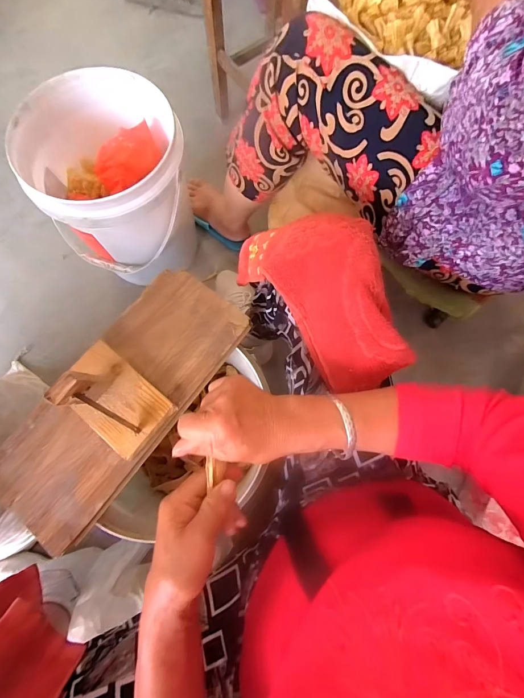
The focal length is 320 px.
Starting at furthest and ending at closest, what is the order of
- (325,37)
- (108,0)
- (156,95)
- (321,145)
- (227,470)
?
1. (108,0)
2. (156,95)
3. (321,145)
4. (325,37)
5. (227,470)

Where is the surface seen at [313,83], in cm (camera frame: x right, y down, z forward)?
(6.6, -35.1, 41.9)

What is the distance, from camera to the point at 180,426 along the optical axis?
303mm

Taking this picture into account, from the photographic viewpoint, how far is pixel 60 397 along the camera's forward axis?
313mm

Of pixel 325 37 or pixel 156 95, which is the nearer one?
pixel 325 37

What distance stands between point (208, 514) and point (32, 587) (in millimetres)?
400

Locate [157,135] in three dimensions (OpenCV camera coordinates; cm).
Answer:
(-21.6, -43.6, 63.9)

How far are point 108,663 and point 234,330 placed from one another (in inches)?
16.01

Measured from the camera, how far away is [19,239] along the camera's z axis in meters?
0.85

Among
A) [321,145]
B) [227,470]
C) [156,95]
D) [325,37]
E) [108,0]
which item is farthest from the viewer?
[108,0]

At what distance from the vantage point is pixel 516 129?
0.899 feet

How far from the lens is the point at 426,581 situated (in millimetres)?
226

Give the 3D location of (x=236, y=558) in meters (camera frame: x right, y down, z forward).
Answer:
(-0.037, 0.295, 0.450)

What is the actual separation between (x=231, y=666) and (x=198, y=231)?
33.40 inches

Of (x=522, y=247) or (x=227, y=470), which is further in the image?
(x=522, y=247)

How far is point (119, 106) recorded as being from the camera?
1.932 feet

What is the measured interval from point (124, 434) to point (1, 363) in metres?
0.61

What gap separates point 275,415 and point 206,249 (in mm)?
660

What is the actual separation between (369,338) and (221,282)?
515 mm

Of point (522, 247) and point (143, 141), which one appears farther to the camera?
point (143, 141)

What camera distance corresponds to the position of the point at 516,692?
0.547ft

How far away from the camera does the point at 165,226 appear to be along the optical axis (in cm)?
60.6

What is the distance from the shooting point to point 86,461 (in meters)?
0.42
